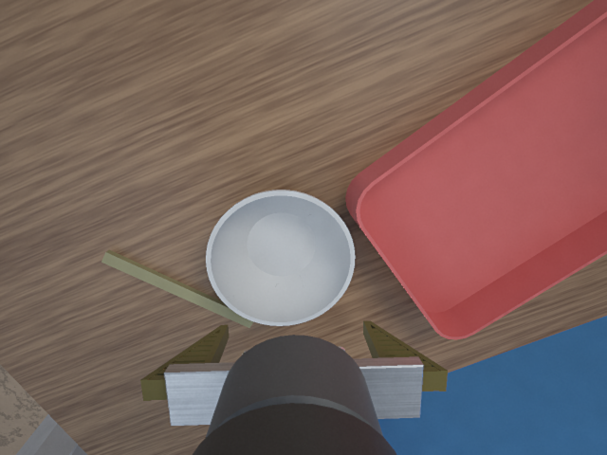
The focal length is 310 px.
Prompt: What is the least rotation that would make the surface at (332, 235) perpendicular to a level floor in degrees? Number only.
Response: 38

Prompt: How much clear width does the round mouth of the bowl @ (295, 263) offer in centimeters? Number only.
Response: 11

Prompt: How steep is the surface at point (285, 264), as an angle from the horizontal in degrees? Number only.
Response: 0

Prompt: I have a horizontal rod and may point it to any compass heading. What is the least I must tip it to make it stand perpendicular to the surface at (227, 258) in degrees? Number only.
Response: 37

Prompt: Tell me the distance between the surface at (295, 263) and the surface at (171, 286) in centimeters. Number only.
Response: 11

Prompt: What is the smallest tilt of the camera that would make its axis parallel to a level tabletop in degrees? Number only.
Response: 71

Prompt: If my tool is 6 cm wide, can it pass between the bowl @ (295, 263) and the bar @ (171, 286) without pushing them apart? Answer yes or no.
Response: no

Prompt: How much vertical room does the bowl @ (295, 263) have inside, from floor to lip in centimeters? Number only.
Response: 4

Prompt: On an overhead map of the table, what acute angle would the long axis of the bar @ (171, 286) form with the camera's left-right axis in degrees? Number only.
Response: 31

